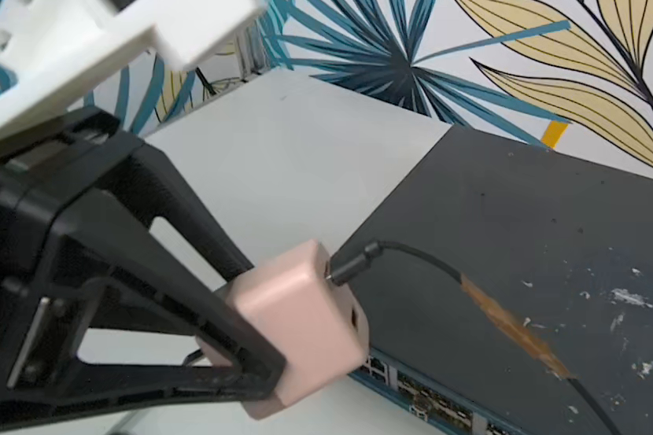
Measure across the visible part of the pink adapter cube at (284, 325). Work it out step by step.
Physical size ≈ 4.5 cm
Opposite edges: (253, 268), (320, 389)
Size in the image = sqrt((320 - 253)^2 + (389 - 268)^2) = 138 px
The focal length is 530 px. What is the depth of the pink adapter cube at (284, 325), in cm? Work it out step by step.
Distance = focal length * physical size / size in the image = 530 * 4.5 / 138 = 17.3 cm
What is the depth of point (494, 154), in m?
0.556
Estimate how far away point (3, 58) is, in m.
0.151
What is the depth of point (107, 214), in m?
0.150
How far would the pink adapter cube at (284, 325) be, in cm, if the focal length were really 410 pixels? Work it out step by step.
Distance = focal length * physical size / size in the image = 410 * 4.5 / 138 = 13.4 cm
